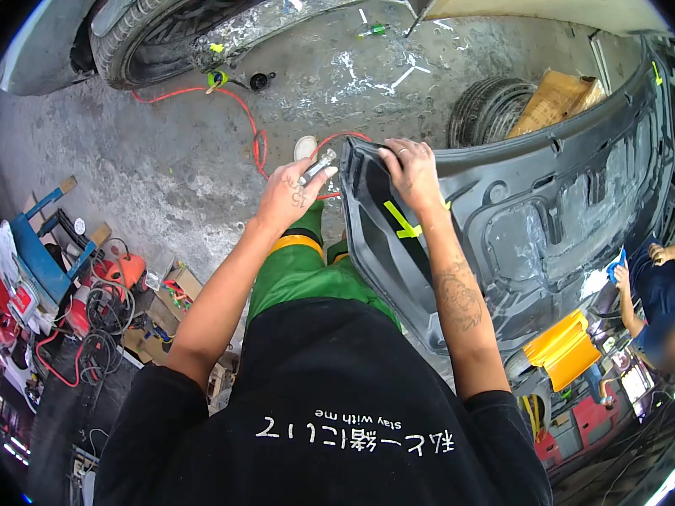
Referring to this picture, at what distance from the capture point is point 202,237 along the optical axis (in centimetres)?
141.5

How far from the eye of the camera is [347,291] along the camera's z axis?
1.716ft

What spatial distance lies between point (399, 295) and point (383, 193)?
0.872 ft

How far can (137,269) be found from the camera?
1.418m

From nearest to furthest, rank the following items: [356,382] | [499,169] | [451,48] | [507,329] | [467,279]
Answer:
[356,382]
[467,279]
[499,169]
[507,329]
[451,48]

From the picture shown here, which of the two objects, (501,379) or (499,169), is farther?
(499,169)

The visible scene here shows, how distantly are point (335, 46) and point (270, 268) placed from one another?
0.987 metres

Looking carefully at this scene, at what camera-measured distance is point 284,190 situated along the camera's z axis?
37.7 cm

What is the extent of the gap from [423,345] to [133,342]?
2.340m

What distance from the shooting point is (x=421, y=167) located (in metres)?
0.392

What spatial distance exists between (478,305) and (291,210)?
0.311 meters

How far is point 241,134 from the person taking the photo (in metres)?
1.094

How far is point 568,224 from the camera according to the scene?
586 millimetres

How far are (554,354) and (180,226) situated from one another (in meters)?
2.465

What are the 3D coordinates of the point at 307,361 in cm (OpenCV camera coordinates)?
(-3.4, 11.9, 26.7)

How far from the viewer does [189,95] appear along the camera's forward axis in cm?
93.5

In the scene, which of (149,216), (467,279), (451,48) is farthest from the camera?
(149,216)

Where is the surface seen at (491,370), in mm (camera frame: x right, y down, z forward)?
(199, 153, 266)

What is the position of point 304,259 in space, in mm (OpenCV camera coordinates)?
(-75, 14, 584)

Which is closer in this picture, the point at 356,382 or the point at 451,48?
the point at 356,382

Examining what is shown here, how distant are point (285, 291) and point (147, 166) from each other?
1.311 meters

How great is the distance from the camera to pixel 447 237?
1.229 ft

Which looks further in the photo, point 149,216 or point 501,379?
point 149,216
